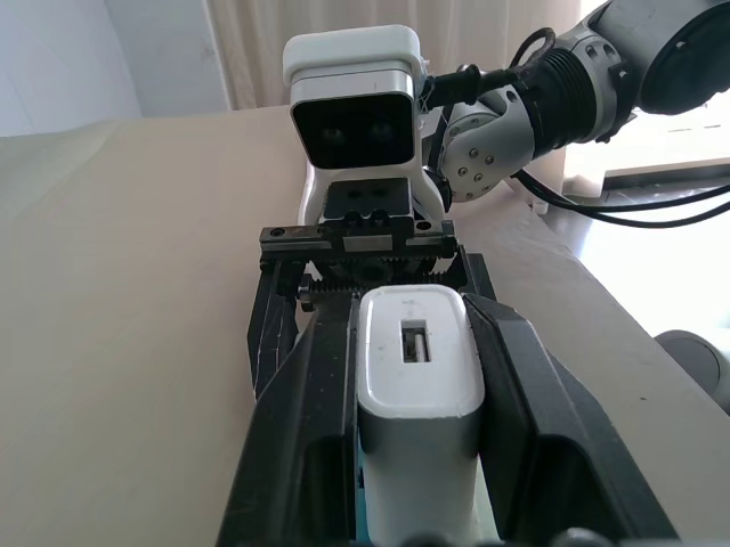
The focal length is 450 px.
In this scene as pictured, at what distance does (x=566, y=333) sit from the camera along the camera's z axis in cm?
20.5

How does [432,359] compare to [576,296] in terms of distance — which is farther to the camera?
[576,296]

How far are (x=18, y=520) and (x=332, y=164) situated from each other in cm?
17.0

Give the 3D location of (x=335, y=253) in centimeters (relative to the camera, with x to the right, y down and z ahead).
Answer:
(-1.1, -0.8, 17.7)

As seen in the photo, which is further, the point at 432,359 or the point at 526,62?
the point at 526,62

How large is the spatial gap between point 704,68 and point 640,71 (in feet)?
0.110

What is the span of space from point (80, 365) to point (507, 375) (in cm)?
21.8

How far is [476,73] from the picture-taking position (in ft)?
0.527

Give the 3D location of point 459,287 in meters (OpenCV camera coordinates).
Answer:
(0.036, 0.005, 0.174)

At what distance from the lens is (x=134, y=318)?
242mm

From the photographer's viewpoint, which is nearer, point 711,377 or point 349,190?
point 349,190

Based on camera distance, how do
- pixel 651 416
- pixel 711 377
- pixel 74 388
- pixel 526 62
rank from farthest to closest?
pixel 711 377, pixel 526 62, pixel 74 388, pixel 651 416

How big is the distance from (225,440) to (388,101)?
0.135 meters

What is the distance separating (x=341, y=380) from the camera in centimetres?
7.0

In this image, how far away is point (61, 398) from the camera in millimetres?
199

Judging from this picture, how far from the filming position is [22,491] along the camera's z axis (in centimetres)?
16.2

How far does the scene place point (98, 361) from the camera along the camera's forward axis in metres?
0.216

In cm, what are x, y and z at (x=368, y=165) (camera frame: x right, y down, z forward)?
(0.2, -4.4, 18.3)

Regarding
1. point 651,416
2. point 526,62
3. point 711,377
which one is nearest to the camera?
point 651,416

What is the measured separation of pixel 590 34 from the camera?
0.254 metres

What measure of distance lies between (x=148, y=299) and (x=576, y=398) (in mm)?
245

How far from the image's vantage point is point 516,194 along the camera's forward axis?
1.067 feet

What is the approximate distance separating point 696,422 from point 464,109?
182 millimetres
